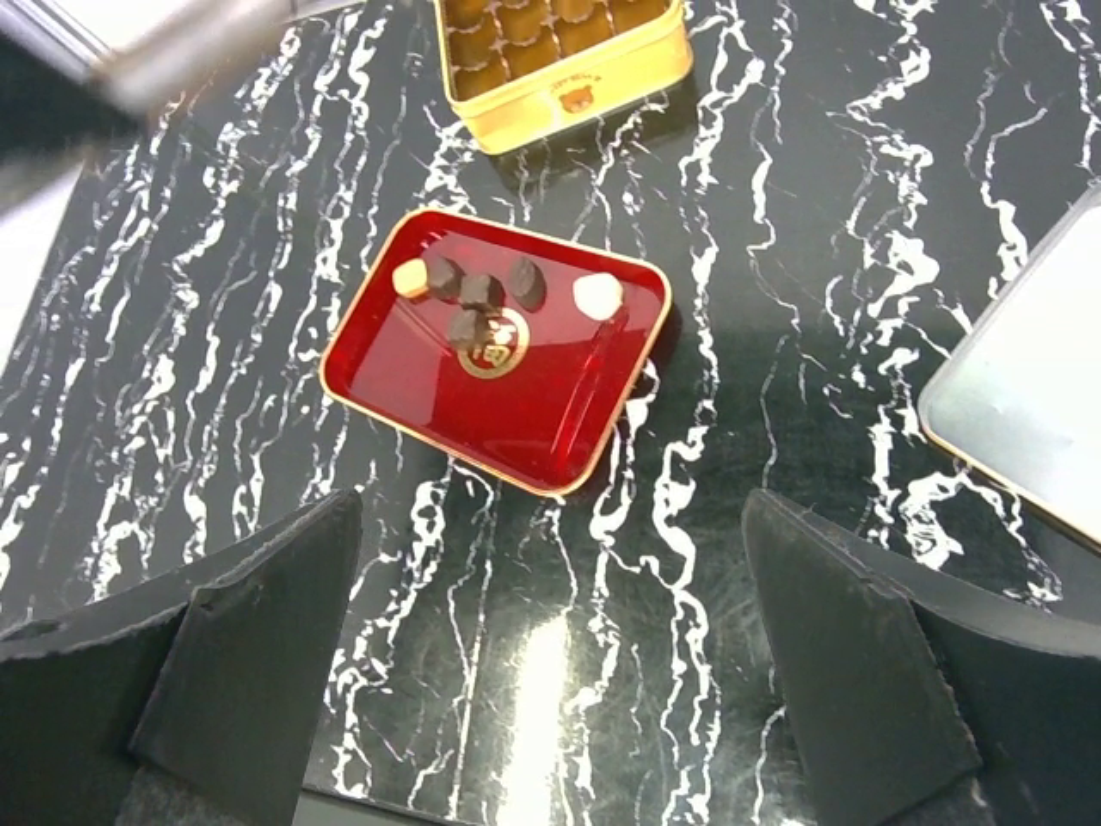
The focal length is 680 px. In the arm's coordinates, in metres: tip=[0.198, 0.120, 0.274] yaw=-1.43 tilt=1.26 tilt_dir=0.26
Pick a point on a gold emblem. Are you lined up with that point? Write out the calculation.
Gold emblem: pixel (499, 357)
Going straight down, the gripper lands at: (725, 612)
Offset right in the picture: about -0.139 m
Offset up in the picture: about 0.181 m
Picture right, in the arm's axes = (cos(yaw), sin(yaw)) = (cos(-1.43), sin(-1.43)) = (0.140, -0.990)
Picture up, in the arm's axes = (-sin(yaw), cos(yaw)) = (0.990, 0.140)
Move = offset right * picture right + offset up * picture up = -0.139 * (0.140, -0.990) + 0.181 * (0.990, 0.140) = (0.160, 0.163) m
Goal = tip + move = (0.198, 0.120) + (0.160, 0.163) = (0.358, 0.283) m
Length of the move = sqrt(0.160^2 + 0.163^2) = 0.228 m
Lined up (within 0.02 m)? 0.228 >= 0.02, so no
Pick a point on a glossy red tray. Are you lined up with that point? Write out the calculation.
Glossy red tray: pixel (534, 417)
Going straight down, the gripper lands at: (725, 612)
Offset right in the picture: about -0.114 m
Offset up in the picture: about 0.132 m
Picture right, in the arm's axes = (cos(yaw), sin(yaw)) = (cos(-1.43), sin(-1.43)) = (0.140, -0.990)
Picture up, in the arm's axes = (-sin(yaw), cos(yaw)) = (0.990, 0.140)
Move = offset right * picture right + offset up * picture up = -0.114 * (0.140, -0.990) + 0.132 * (0.990, 0.140) = (0.115, 0.131) m
Goal = tip + move = (0.198, 0.120) + (0.115, 0.131) = (0.313, 0.251) m
Length of the move = sqrt(0.115^2 + 0.131^2) = 0.174 m
Lined up (within 0.02 m)? 0.174 >= 0.02, so no
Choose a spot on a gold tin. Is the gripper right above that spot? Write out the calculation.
Gold tin: pixel (556, 90)
Going straight down, the gripper lands at: (725, 612)
Offset right in the picture: about -0.078 m
Offset up in the picture: about 0.373 m
Picture right, in the arm's axes = (cos(yaw), sin(yaw)) = (cos(-1.43), sin(-1.43)) = (0.140, -0.990)
Picture up, in the arm's axes = (-sin(yaw), cos(yaw)) = (0.990, 0.140)
Move = offset right * picture right + offset up * picture up = -0.078 * (0.140, -0.990) + 0.373 * (0.990, 0.140) = (0.358, 0.129) m
Goal = tip + move = (0.198, 0.120) + (0.358, 0.129) = (0.556, 0.249) m
Length of the move = sqrt(0.358^2 + 0.129^2) = 0.381 m
Lined up (within 0.02 m)? 0.381 >= 0.02, so no
